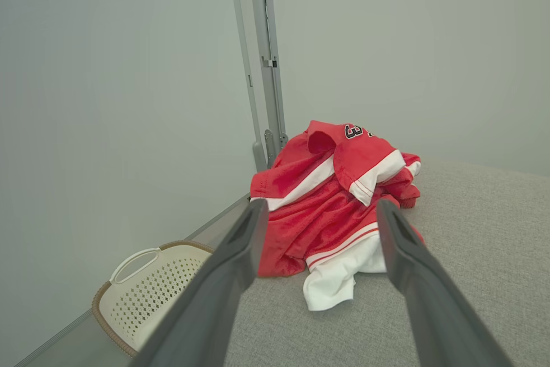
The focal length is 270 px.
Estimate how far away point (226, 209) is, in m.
0.899
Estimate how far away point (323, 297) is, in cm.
25.7
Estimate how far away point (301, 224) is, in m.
0.289
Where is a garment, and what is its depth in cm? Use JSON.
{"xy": [339, 170], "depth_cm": 30.8}
